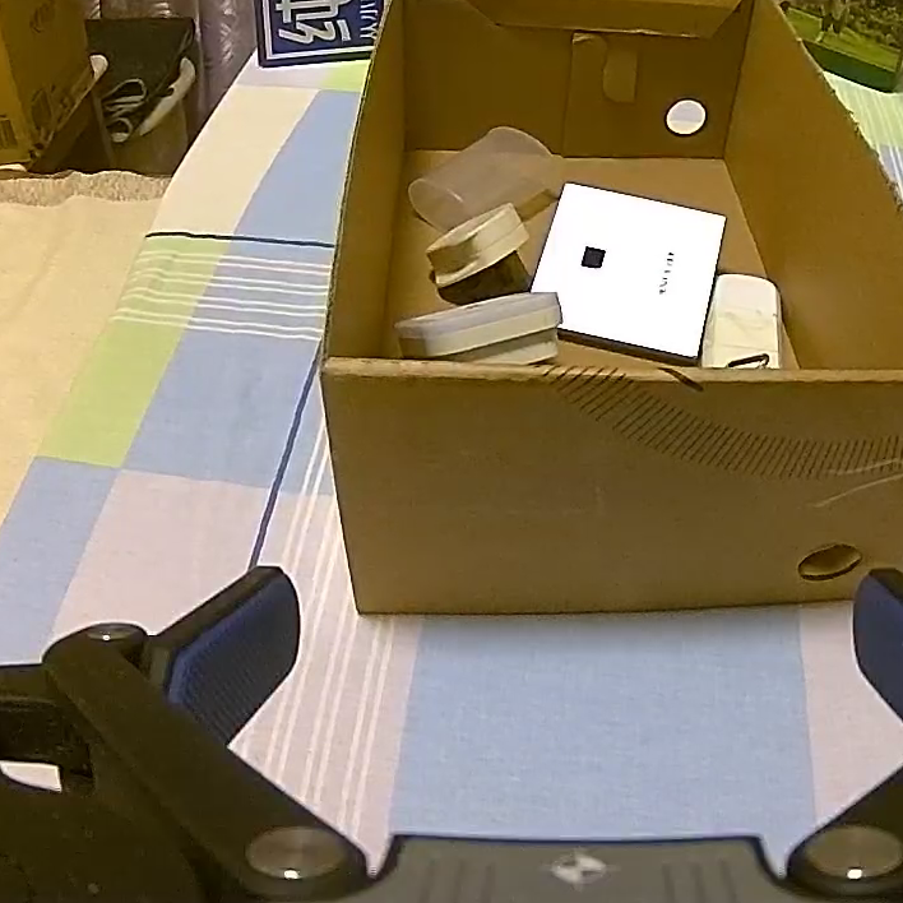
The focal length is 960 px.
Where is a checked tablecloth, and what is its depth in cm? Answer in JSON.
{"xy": [602, 714], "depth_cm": 33.1}
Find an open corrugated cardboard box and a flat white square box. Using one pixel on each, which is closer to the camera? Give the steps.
Open corrugated cardboard box: pixel (653, 484), depth ~ 30.5 cm
Flat white square box: pixel (634, 267), depth ~ 48.5 cm
Comparison: 30.5 < 48.5
Answer: open corrugated cardboard box
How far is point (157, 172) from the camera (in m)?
1.564
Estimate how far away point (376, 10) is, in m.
0.649
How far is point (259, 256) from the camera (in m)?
0.504
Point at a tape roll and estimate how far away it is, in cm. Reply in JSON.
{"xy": [475, 251], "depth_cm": 46.4}
